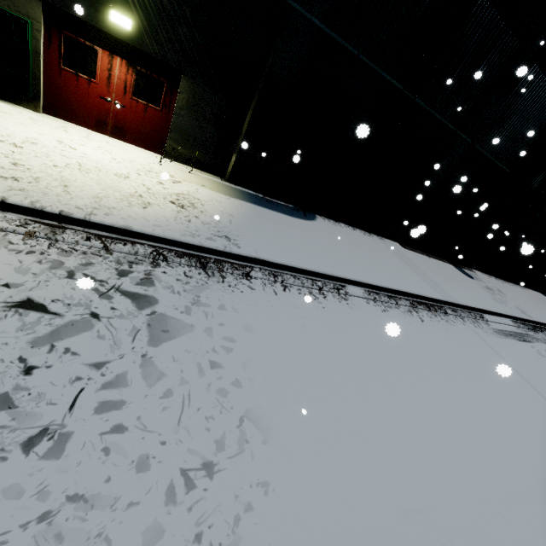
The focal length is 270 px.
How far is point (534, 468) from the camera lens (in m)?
4.88

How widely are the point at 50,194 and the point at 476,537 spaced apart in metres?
7.82

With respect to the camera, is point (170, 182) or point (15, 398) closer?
point (15, 398)

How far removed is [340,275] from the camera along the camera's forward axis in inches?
282

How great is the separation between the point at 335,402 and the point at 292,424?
92 centimetres

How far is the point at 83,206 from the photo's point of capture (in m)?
4.75

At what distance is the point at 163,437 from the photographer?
2.74 meters

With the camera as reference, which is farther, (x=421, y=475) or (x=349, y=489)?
(x=421, y=475)

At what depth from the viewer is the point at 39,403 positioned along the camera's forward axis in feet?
8.29

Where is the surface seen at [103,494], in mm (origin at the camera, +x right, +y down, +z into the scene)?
(-1386, 1812, 2234)

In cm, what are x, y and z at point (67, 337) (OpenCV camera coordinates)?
(-234, 74, 312)

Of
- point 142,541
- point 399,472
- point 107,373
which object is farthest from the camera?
point 399,472

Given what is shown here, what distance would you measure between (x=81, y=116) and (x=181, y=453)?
28.8ft

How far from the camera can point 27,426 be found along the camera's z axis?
7.75 ft

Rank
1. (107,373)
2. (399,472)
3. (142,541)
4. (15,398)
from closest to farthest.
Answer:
(142,541)
(15,398)
(107,373)
(399,472)

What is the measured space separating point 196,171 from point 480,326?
11237mm

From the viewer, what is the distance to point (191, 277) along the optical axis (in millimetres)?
4914

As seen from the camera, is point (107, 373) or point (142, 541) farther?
point (107, 373)

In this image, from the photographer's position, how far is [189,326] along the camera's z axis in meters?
4.01

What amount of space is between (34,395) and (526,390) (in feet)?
34.1

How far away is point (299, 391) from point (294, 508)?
1363mm

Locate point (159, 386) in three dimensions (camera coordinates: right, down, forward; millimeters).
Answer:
(-1292, 1302, 3121)

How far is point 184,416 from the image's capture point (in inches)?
118
